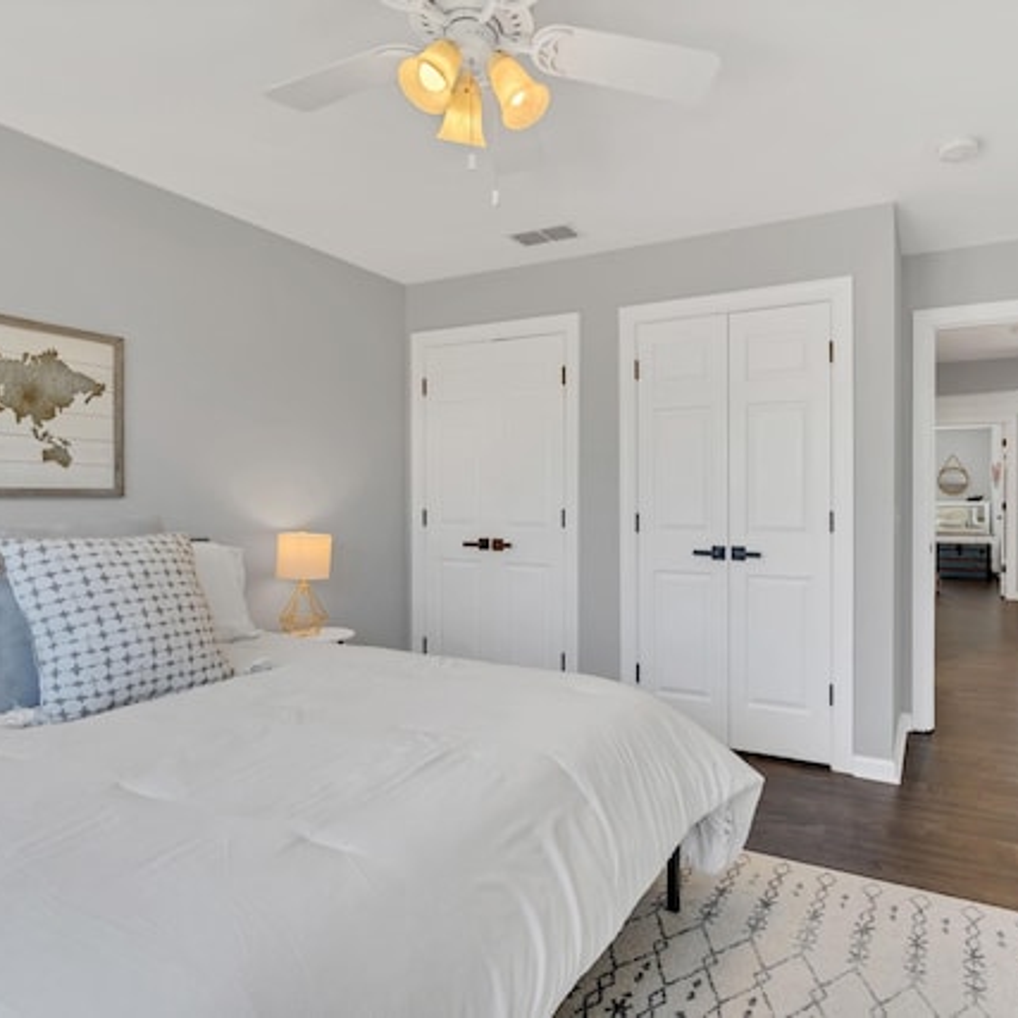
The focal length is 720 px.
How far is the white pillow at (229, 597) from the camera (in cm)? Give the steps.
Edge pixels: (215, 542), (234, 640)
Real size ≈ 35.0 cm
Apparent size = √((234 − 215)² + (640 − 542)²) = 100 px
Distance = focal length × real size / apparent size = 720 × 35.0 / 100 = 252.0 cm
